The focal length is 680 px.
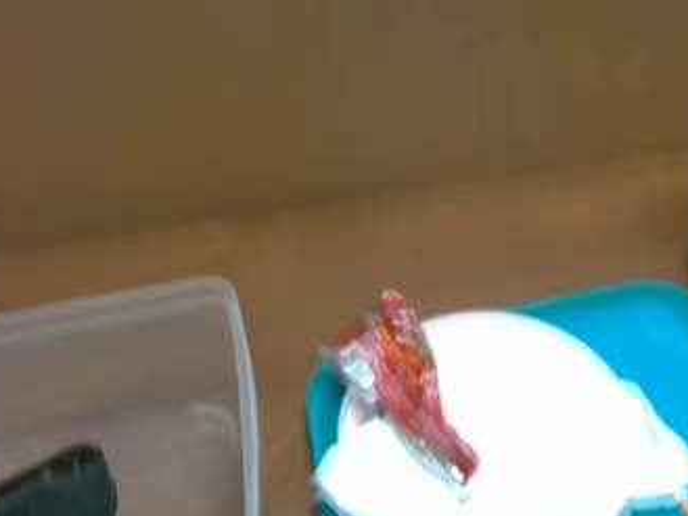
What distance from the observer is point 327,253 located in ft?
1.942

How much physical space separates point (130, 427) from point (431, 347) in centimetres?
20.7

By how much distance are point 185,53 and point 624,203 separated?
0.405 m

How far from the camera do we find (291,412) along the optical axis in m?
0.473

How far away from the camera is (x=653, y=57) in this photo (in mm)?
580

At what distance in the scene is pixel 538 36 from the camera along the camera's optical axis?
559 millimetres

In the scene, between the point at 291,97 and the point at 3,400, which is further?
the point at 291,97

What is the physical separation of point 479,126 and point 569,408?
0.952 ft

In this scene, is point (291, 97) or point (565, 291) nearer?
point (565, 291)

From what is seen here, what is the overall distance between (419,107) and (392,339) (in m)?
0.244

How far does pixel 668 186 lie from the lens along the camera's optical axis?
2.038 ft

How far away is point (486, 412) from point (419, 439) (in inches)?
2.52

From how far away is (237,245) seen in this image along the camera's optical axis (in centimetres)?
61.2

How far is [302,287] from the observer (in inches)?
22.25

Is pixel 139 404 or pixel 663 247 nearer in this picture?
pixel 139 404

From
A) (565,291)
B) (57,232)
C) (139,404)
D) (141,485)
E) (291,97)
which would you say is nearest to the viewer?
(141,485)

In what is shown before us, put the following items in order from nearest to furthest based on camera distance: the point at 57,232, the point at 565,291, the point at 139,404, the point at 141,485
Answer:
1. the point at 141,485
2. the point at 139,404
3. the point at 565,291
4. the point at 57,232

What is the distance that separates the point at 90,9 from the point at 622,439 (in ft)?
1.561

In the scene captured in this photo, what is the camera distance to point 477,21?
21.51 inches

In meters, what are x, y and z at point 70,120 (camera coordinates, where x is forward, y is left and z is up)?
(0.584, 0.220, 0.112)

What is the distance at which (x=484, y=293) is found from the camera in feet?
1.767

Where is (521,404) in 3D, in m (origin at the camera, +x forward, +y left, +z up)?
(0.438, -0.117, -0.097)

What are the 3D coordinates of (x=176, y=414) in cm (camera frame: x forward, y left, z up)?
(48.0, 11.1, -10.6)
